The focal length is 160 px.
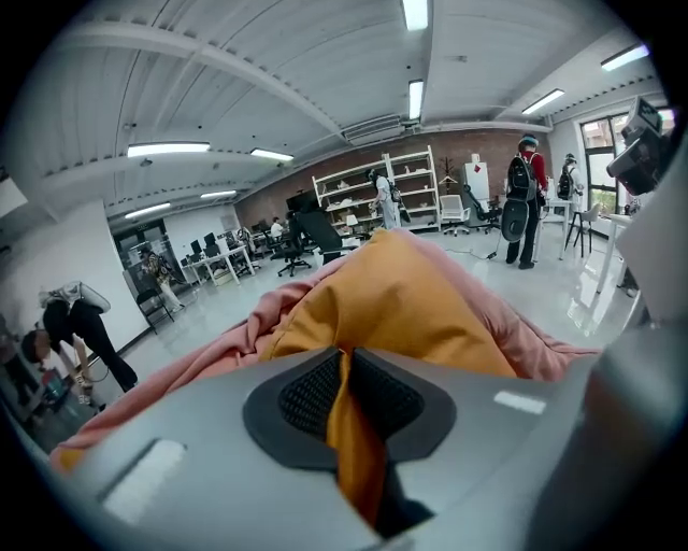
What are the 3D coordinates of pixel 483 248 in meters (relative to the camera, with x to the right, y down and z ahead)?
(2.208, -0.351, 2.152)

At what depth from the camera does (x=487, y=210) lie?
2.621 m

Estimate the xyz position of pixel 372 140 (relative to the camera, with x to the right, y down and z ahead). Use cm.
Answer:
(65.7, -325.2, 341.8)

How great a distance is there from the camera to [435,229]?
3.646m

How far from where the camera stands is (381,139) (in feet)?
11.154

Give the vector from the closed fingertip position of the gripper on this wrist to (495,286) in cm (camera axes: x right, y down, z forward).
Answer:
(147.5, 11.7, 117.0)

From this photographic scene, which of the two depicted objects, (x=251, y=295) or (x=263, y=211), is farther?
(x=263, y=211)

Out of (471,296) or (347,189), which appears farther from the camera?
(347,189)

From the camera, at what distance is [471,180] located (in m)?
2.813

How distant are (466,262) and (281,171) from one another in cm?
540.0

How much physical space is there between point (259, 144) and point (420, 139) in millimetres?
3759

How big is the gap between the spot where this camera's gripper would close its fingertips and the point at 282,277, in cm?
309.5

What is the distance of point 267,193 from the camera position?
16.361ft

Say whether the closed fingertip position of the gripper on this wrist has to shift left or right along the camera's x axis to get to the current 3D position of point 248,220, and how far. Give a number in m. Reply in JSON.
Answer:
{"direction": "left", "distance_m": 3.760}

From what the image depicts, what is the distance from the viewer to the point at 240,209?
5485 mm

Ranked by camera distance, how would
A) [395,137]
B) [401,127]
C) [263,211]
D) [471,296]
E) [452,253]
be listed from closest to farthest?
[471,296], [452,253], [401,127], [395,137], [263,211]

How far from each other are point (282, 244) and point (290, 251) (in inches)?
62.67

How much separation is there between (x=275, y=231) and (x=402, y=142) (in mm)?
4137

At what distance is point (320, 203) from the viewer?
4.211 metres

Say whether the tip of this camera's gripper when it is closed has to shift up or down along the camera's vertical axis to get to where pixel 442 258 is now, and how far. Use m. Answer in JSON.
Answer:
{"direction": "up", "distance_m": 0.075}

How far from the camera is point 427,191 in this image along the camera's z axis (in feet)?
10.780

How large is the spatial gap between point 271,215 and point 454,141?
5833mm

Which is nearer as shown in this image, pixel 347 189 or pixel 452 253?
pixel 452 253

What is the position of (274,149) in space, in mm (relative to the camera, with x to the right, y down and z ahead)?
(-1736, -2930, 3212)

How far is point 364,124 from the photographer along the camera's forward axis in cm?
282.1

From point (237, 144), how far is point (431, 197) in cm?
452.2

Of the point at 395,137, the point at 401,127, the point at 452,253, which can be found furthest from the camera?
the point at 395,137
